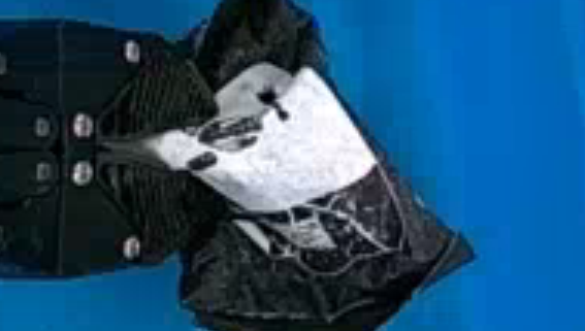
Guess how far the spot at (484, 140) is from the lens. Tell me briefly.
Relative to the camera, the spot at (484, 140) sits at a depth of 24.2cm.
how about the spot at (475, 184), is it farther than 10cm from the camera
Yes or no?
Yes.
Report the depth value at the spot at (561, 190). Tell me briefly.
Measured from the camera, the spot at (561, 190) is 21.5cm away.
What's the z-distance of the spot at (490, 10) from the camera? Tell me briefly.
Seen from the camera, the spot at (490, 10) lies at a depth of 23.7cm.
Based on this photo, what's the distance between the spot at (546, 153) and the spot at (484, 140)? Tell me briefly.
Straight-line distance, the spot at (546, 153) to the spot at (484, 140): 2.8cm.
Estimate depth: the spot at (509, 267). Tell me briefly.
Looking through the camera, the spot at (509, 267) is about 23.6cm away.
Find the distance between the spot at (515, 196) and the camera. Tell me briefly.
The distance between the lens and the spot at (515, 196) is 23.2cm.
